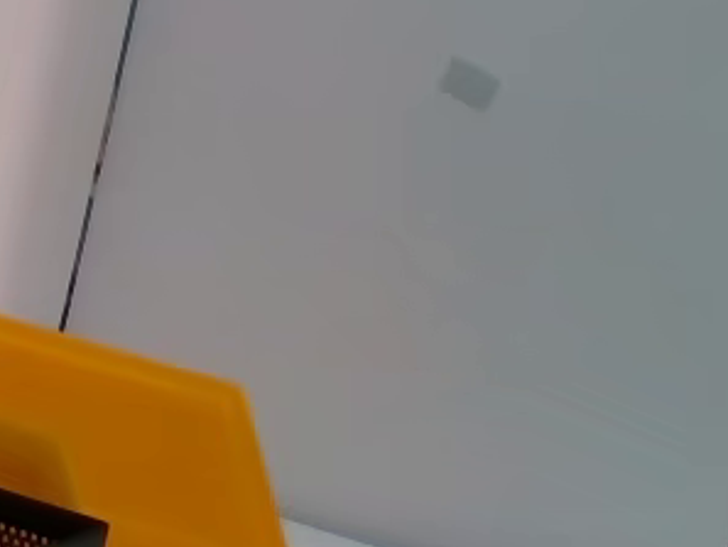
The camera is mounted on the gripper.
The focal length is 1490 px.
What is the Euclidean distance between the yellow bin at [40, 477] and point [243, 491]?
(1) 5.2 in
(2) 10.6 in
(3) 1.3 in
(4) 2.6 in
1
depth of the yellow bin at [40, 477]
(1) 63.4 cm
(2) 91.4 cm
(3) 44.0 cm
3
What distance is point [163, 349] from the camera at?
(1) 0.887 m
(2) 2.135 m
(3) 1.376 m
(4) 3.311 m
1
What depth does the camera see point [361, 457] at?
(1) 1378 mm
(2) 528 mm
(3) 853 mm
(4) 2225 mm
3
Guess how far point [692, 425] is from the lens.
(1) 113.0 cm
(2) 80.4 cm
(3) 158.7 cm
2
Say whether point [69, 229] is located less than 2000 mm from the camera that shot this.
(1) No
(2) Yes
2
